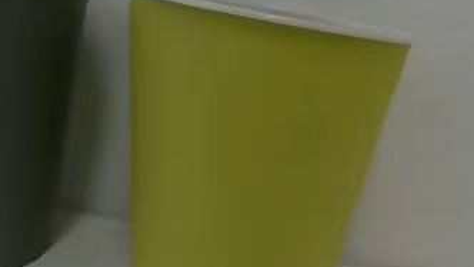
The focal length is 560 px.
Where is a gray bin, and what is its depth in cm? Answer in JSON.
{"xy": [10, 116], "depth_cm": 38.4}
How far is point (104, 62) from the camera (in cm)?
51.1
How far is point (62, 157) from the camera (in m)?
0.463
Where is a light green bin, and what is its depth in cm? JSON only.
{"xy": [247, 176], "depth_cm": 34.9}
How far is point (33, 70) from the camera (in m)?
0.383
